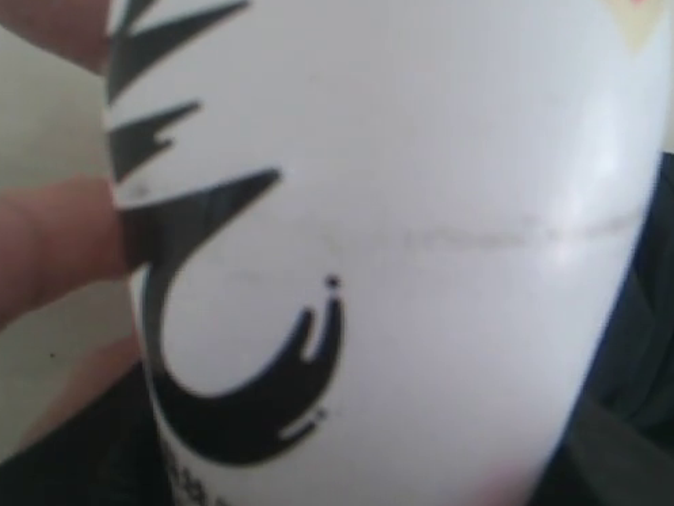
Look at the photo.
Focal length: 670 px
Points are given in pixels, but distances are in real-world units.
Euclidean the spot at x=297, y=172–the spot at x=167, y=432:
3.4 cm.
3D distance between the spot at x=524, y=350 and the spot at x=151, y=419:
4.6 cm.
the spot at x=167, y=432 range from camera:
7.6 cm.
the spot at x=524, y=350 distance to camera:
6.7 cm.
